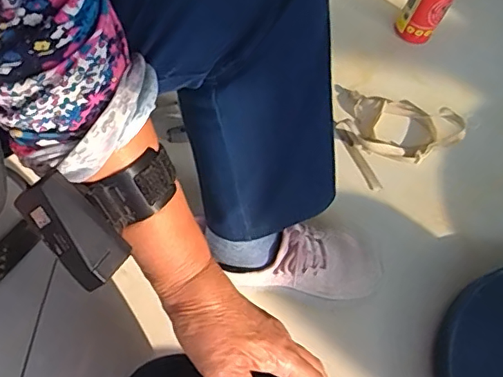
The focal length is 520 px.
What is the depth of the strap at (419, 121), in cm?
78.4
